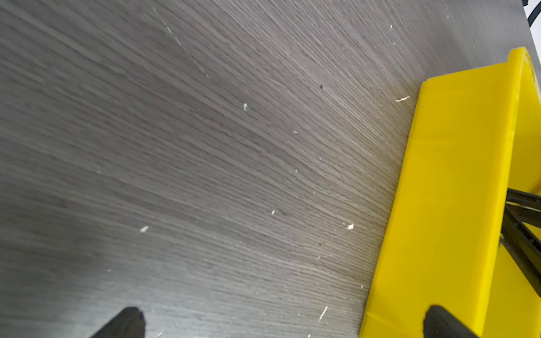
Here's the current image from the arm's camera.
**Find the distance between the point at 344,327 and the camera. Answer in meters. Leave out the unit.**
0.210

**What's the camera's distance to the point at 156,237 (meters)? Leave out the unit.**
0.127

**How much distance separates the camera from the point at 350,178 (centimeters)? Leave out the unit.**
20.9

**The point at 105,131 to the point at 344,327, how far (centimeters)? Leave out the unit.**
19.4

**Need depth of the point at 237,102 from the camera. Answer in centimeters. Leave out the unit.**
15.1

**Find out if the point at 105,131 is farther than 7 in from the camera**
No.

